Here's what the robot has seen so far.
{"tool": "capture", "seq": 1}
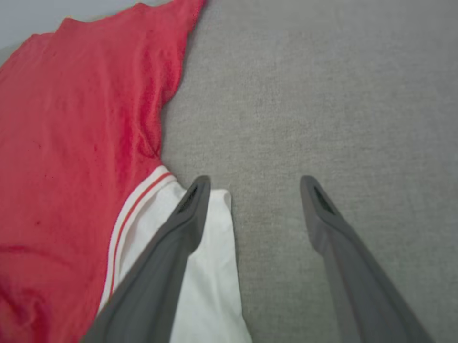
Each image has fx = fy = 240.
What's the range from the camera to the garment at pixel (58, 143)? about 0.244 m
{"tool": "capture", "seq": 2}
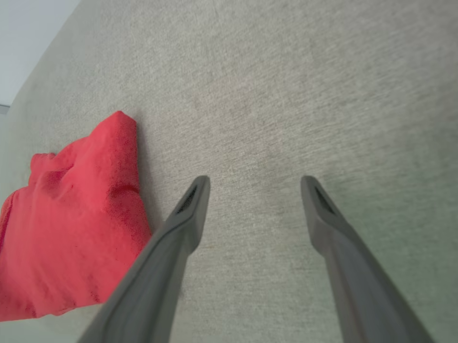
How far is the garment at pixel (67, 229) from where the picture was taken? about 0.187 m
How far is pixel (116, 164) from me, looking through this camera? about 0.181 m
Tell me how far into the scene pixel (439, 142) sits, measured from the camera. about 0.091 m
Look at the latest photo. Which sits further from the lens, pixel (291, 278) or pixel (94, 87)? pixel (94, 87)
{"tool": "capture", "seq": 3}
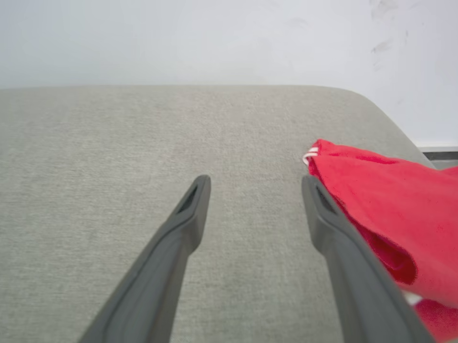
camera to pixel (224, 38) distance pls about 0.498 m
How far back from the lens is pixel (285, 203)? about 0.206 m
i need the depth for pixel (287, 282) about 0.162 m
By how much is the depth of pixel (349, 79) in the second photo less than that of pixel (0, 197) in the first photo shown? 0.127 m
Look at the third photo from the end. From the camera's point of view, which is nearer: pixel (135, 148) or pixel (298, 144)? pixel (298, 144)
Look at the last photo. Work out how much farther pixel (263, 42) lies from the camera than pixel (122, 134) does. about 0.220 m
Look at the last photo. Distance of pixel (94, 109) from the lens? about 0.326 m
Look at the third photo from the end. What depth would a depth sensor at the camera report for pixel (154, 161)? about 0.195 m
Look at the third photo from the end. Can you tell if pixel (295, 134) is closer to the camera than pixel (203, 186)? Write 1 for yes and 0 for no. 0
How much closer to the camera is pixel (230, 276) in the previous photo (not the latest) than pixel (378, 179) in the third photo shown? 0.032 m
